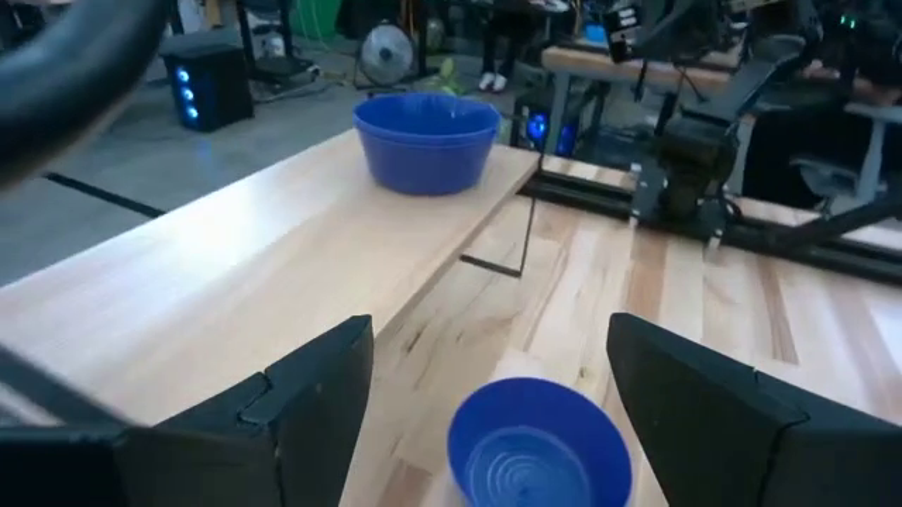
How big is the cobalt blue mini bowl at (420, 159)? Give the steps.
Physical span ~ 10.2 cm
Opposite edges: (362, 144), (491, 144)
Span in the image = 491 - 362 = 129 px
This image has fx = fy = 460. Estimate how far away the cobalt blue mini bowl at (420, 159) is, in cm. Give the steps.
Depth = focal length * physical span / span in the image = 460 * 10.2 / 129 = 36.4 cm
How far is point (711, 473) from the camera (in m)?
0.072
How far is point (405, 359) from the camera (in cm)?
42.5
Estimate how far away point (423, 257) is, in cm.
29.8
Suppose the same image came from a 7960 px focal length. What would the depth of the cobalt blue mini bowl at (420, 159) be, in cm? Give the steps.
Depth = focal length * physical span / span in the image = 7960 * 10.2 / 129 = 629.4 cm
